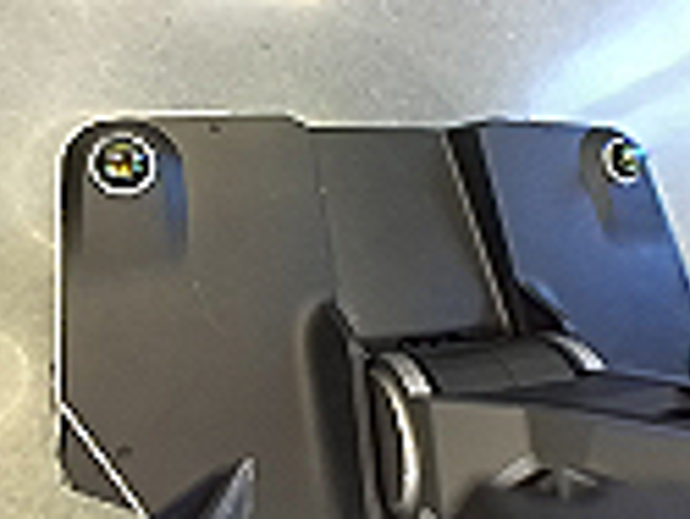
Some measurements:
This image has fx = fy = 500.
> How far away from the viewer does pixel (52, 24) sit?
about 735 millimeters
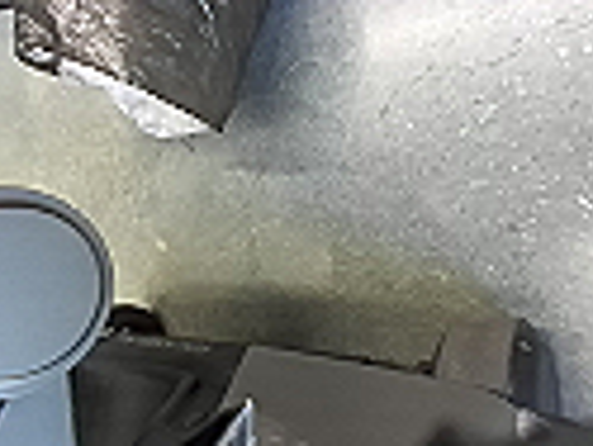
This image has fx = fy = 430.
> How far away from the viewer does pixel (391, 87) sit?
about 440 millimeters
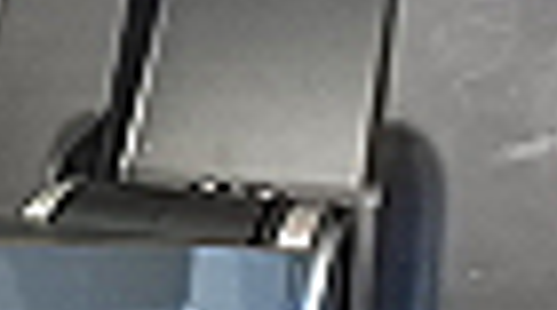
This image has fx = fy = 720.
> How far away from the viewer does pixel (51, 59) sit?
about 524 millimeters
